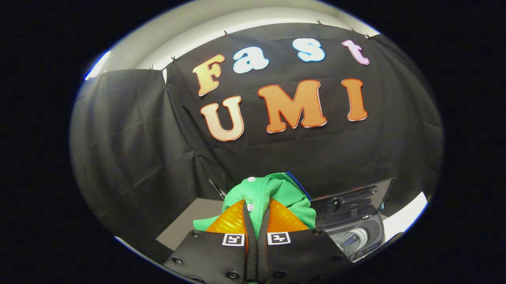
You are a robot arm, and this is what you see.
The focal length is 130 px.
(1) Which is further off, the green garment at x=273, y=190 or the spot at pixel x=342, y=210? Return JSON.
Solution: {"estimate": "spot at pixel x=342, y=210"}
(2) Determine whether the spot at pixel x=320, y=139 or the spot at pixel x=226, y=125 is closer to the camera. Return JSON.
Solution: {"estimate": "spot at pixel x=320, y=139"}
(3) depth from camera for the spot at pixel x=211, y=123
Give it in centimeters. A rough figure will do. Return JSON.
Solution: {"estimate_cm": 95}
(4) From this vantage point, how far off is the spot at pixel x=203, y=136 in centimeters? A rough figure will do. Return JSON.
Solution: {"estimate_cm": 103}
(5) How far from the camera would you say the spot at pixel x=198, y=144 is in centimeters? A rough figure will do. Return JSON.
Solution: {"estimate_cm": 105}
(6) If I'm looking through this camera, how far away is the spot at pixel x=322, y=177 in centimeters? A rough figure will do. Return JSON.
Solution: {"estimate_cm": 86}
